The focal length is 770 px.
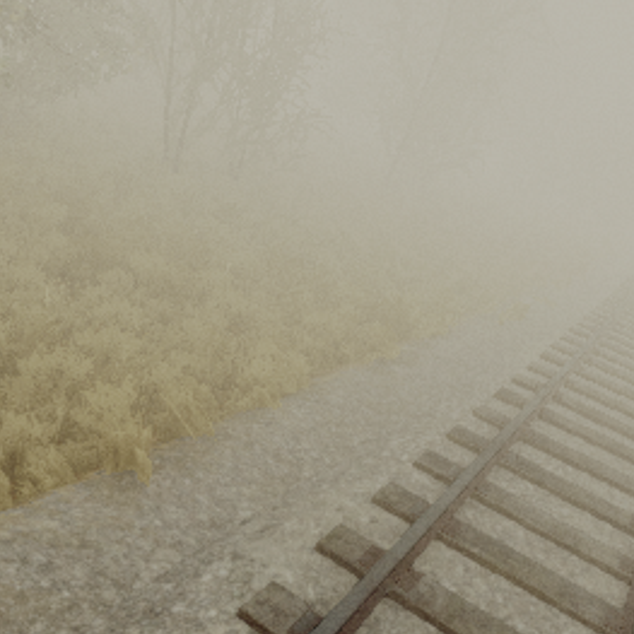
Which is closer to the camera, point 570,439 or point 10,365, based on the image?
point 10,365

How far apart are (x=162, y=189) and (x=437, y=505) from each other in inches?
442

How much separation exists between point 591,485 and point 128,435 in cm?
486

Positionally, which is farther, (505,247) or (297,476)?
(505,247)

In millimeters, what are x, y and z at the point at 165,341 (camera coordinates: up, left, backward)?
(-301, 1695, -8437)

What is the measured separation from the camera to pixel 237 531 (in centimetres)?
513

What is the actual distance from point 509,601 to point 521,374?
566cm

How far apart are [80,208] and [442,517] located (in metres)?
8.12

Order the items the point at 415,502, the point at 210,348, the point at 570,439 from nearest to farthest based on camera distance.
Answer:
the point at 415,502 → the point at 210,348 → the point at 570,439

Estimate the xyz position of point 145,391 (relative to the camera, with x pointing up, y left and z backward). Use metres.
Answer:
(-0.77, 1.71, -7.53)

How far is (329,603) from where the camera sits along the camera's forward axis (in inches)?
179

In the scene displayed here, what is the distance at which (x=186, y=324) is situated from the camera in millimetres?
8793

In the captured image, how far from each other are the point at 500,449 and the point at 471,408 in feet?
4.75

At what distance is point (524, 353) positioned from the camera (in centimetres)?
1214

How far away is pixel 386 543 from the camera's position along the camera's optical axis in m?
5.43

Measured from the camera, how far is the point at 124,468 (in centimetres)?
550

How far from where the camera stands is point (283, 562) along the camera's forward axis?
15.7ft

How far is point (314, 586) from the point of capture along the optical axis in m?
4.66

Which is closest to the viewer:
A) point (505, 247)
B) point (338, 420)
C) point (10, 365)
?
point (10, 365)

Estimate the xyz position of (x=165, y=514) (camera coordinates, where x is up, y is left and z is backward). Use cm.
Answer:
(-136, 104, -507)

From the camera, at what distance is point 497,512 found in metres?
6.53

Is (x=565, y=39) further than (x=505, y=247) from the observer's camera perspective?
Yes

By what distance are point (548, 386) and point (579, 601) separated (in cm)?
460
